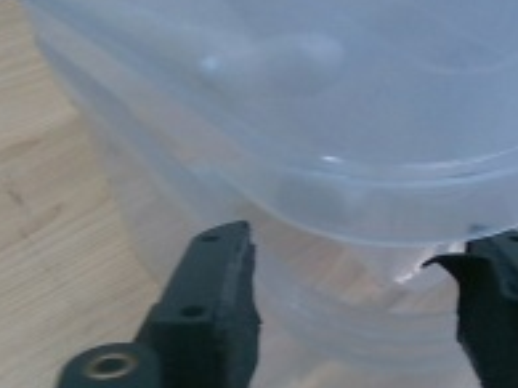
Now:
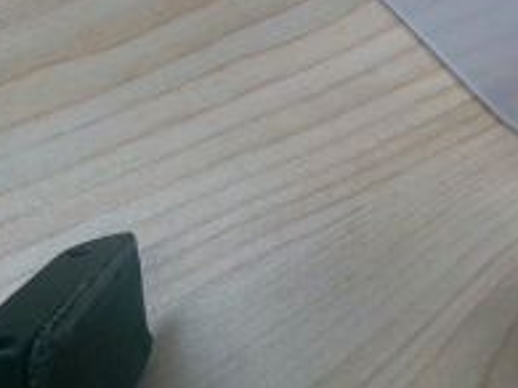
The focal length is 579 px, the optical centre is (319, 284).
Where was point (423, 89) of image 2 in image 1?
out of view
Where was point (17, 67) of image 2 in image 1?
out of view
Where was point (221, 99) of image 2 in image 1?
out of view
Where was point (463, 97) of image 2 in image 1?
out of view
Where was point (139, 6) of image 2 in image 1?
out of view
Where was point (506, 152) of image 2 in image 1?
out of view
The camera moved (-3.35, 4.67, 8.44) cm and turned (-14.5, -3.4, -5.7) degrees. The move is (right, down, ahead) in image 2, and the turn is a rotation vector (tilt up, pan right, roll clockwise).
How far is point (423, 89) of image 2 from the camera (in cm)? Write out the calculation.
In image 1: out of view, so can't triangulate
Depth by eye ≈ 13.0 cm
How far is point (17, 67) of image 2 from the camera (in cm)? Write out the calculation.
In image 1: out of view, so can't triangulate
Depth by eye ≈ 13.1 cm
